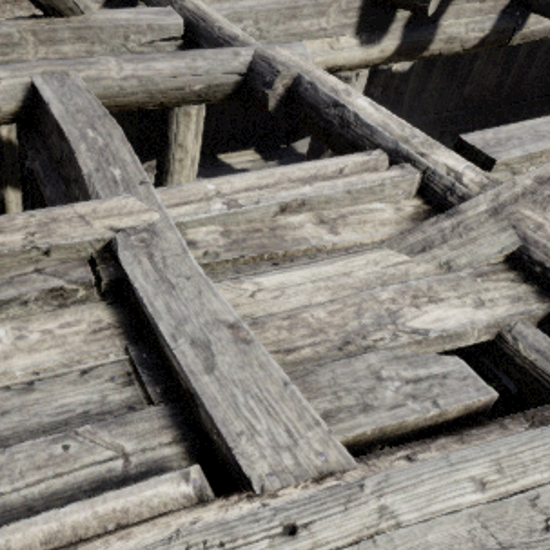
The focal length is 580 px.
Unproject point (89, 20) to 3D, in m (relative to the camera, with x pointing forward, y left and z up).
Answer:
(6.21, 1.98, 2.63)

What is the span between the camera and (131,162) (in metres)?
3.82

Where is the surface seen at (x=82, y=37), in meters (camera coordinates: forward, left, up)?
(6.18, 2.05, 2.46)

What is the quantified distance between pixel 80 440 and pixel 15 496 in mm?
334

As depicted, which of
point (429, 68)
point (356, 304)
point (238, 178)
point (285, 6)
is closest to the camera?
point (356, 304)

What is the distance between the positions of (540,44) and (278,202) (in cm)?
1149

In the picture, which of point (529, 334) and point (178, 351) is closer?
point (178, 351)

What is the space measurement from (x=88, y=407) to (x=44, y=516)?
0.64 meters

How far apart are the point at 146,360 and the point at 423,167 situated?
7.78 feet

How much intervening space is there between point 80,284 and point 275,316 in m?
1.00

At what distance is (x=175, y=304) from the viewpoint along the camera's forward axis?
2729 mm

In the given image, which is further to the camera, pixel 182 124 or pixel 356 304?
pixel 182 124

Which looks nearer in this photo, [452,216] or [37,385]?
[37,385]

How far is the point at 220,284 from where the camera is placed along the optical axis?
10.4 feet

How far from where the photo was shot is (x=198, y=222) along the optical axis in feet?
11.3

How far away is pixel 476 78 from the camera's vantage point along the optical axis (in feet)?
42.8

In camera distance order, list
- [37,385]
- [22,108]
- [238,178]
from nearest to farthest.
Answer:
[37,385] → [238,178] → [22,108]

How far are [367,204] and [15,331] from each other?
2.29 meters

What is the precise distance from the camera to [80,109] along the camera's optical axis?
435 cm

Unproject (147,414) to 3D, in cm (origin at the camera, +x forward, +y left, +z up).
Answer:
(231, 53, -58)

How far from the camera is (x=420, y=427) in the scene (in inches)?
99.4

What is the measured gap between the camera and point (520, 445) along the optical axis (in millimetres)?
2189

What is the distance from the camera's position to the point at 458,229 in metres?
3.62
